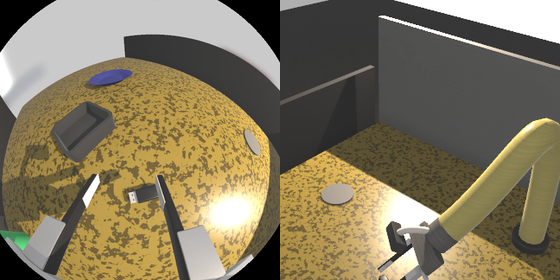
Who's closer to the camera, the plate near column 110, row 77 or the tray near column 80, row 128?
The tray
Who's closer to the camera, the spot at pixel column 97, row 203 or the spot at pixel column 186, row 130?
The spot at pixel column 97, row 203
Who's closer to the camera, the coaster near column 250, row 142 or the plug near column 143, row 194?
The plug
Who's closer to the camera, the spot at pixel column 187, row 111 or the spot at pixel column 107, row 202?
The spot at pixel column 107, row 202
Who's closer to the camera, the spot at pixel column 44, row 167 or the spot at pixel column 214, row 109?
The spot at pixel column 44, row 167
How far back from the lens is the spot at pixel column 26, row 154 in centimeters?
Approx. 14.2 cm
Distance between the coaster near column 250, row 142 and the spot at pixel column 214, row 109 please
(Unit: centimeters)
Approx. 14.5 cm
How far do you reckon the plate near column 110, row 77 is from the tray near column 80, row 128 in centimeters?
Approx. 26.5 cm
